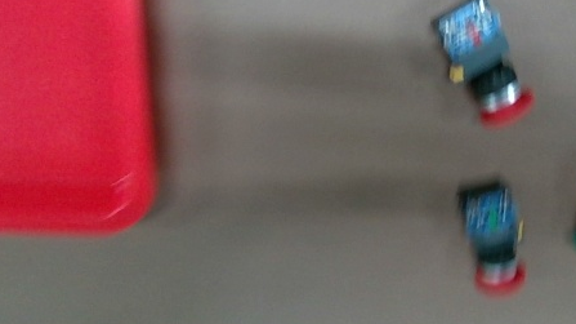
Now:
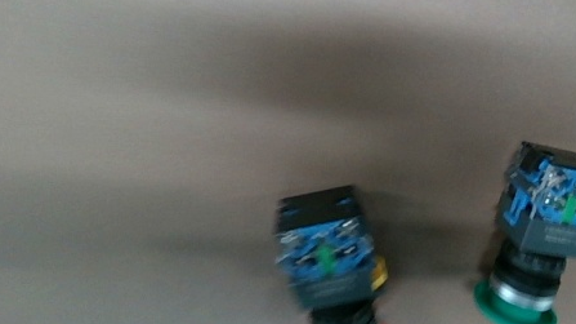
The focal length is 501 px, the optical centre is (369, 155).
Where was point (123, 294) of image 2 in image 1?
[363, 249]
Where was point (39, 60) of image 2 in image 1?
[336, 117]
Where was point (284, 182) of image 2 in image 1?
[459, 178]
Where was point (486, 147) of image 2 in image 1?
[575, 152]
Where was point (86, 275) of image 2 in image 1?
[344, 237]
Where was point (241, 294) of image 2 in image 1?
[430, 247]
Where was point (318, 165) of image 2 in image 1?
[479, 167]
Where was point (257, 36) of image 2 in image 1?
[450, 98]
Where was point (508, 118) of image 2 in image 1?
out of view
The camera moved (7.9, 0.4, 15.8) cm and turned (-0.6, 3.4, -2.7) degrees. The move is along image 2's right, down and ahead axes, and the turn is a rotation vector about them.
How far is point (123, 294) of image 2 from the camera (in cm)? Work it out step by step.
In image 1: (363, 249)
Lens distortion: small
Without the rotation = (363, 249) rotated by (0.6, -3.4, 2.7) degrees = (329, 243)
Disparity in x = 329 - 123 = 206 px
Pixels from centre = 329 - 369 = -40 px
Depth = (focal length * move right - pixels from centre * move ahead) / disparity = (501 * 7.9 - (-40) * 15.8) / 206 = (3957.9 - (-632)) / 206 = 4589.9 / 206 = 22.3 cm
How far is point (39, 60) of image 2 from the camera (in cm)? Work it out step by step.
In image 1: (336, 117)
Lens distortion: small
Without the rotation = (336, 117) rotated by (0.6, -3.4, 2.7) degrees = (308, 109)
Disparity in x = 308 - 39 = 269 px
Pixels from centre = 308 - 369 = -61 px
Depth = (focal length * move right - pixels from centre * move ahead) / disparity = (501 * 7.9 - (-61) * 15.8) / 269 = (3957.9 - (-963.8)) / 269 = 4921.7 / 269 = 18.3 cm
